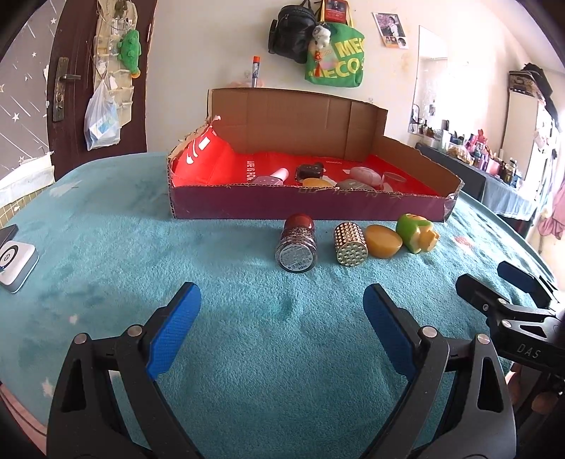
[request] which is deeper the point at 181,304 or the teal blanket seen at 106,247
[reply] I think the teal blanket seen at 106,247.
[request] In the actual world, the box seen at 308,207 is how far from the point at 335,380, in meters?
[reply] The distance is about 0.154 metres.
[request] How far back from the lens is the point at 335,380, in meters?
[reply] Roughly 0.088 metres from the viewpoint.
